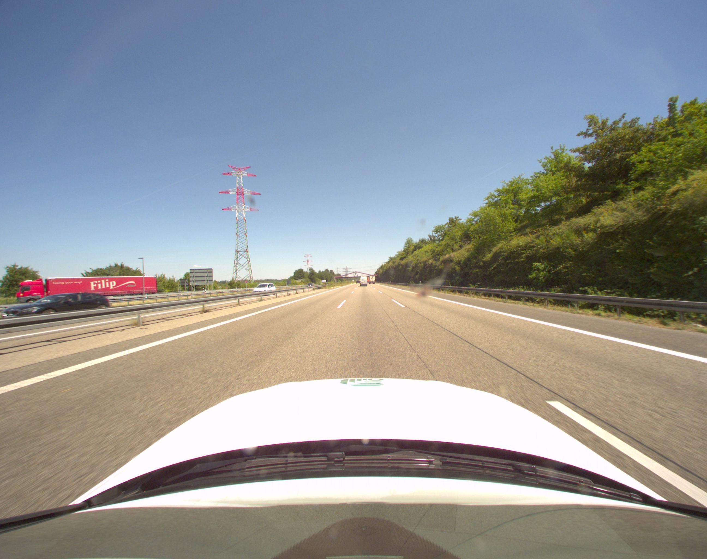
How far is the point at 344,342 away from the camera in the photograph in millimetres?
6542

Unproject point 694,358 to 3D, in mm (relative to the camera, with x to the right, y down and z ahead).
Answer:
(6361, 1505, 5013)

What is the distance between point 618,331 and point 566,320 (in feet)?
6.49

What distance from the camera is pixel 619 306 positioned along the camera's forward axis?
404 inches

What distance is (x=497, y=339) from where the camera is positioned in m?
6.61

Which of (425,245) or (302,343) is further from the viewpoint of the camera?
(425,245)

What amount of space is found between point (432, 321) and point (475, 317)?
2.13 m

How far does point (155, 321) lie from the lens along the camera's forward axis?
1112 centimetres

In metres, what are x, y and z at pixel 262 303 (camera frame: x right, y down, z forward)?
(-6.90, 1.82, 18.96)

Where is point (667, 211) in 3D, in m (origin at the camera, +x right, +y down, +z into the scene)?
(13.29, -2.81, 11.39)

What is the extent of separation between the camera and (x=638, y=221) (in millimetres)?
12446

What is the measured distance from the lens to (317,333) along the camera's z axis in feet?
25.5

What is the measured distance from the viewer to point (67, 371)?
4.57 metres

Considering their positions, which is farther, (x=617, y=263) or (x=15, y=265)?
(x=15, y=265)

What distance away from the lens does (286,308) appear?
15.0 m

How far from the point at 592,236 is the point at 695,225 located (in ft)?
15.1

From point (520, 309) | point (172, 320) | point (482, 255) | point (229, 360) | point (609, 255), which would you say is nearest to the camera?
point (229, 360)

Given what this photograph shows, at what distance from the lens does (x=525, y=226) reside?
27.9m

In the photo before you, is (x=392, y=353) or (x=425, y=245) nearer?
(x=392, y=353)

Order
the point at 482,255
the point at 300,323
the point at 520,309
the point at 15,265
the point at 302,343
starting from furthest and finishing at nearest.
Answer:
the point at 15,265 > the point at 482,255 > the point at 520,309 > the point at 300,323 > the point at 302,343

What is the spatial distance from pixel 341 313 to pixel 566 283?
1425cm

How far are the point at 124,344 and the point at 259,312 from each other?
6824mm

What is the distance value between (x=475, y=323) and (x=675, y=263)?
30.3 ft
